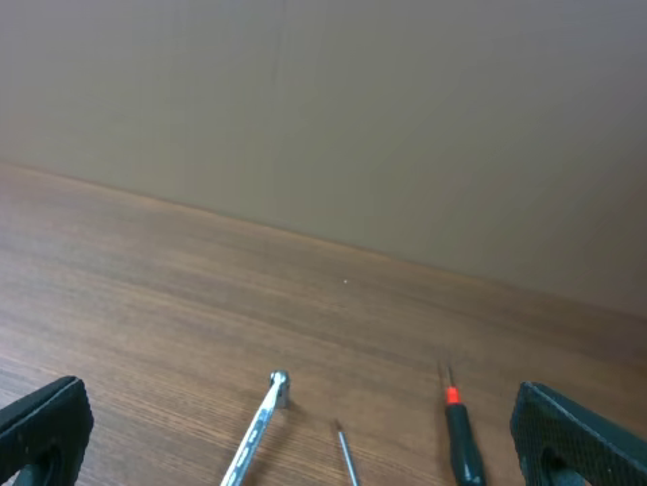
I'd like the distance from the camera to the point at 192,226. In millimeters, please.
roughly 613 mm
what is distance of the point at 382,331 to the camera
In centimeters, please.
roughly 46.7 cm
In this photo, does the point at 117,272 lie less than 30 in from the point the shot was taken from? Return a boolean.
true
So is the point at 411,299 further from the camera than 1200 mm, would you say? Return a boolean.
false
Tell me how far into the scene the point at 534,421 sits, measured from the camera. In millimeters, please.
roughly 90 mm
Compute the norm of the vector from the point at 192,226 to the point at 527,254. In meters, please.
roughly 0.464 m
